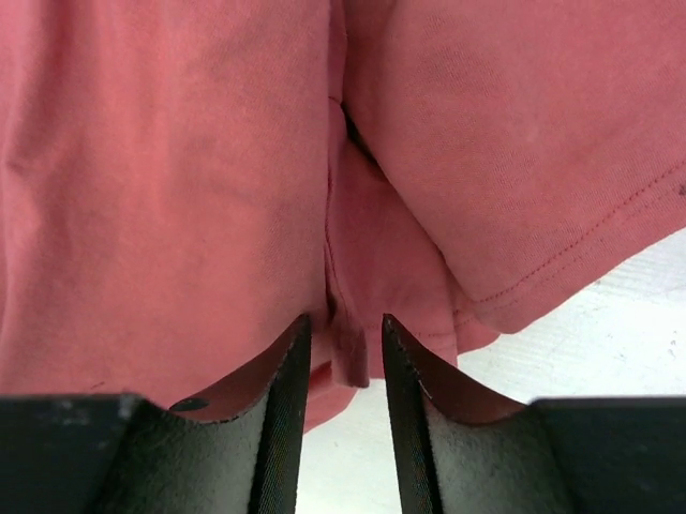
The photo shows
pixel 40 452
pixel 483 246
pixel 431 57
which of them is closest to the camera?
pixel 40 452

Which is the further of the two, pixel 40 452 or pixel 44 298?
pixel 44 298

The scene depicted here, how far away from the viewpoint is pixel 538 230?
0.142 m

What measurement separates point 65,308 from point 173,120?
0.087 m

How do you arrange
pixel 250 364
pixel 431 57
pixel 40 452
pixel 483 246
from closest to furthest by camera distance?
pixel 40 452, pixel 250 364, pixel 431 57, pixel 483 246

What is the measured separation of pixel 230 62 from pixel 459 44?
64mm

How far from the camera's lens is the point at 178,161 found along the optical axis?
12.3cm

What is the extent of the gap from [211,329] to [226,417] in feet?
0.300

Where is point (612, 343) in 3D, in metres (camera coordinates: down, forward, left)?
(0.036, 0.191, -0.120)

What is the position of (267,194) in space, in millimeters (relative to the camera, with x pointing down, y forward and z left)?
(-20, 119, 24)

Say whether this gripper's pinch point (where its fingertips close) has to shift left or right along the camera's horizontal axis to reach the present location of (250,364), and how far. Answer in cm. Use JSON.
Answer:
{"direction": "left", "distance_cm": 2.2}

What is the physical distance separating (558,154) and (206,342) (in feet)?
0.447

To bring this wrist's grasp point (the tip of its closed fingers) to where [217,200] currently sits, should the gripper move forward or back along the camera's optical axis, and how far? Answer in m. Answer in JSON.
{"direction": "back", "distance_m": 0.023}

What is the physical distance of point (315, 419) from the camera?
20.7cm

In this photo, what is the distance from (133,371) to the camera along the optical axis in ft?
0.536

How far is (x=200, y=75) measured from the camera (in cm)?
10.5

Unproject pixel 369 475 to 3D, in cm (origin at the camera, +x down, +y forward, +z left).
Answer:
(13.9, 27.4, -1.2)

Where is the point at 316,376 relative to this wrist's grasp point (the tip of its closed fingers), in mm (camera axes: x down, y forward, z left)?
(25, 10, 12)

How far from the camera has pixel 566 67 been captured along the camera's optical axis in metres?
0.124

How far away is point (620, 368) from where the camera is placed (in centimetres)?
19.5

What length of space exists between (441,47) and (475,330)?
0.115 m

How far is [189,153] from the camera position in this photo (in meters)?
0.119

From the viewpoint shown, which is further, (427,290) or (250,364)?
(427,290)

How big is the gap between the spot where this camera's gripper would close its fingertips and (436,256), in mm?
43

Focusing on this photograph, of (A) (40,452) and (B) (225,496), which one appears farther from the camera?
(B) (225,496)

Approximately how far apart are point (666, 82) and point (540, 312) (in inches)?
3.21

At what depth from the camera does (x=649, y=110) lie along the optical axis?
0.414 ft
